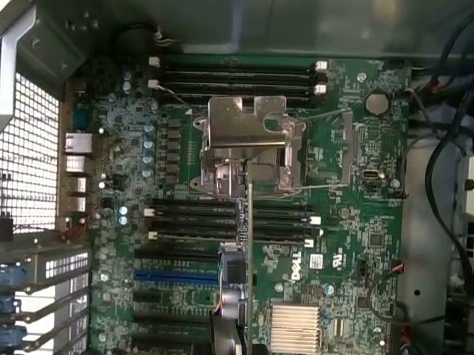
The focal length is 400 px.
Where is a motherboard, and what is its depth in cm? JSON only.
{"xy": [326, 199], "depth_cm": 35.6}
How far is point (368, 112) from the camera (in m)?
0.347
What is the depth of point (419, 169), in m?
0.358
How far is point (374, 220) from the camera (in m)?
0.353
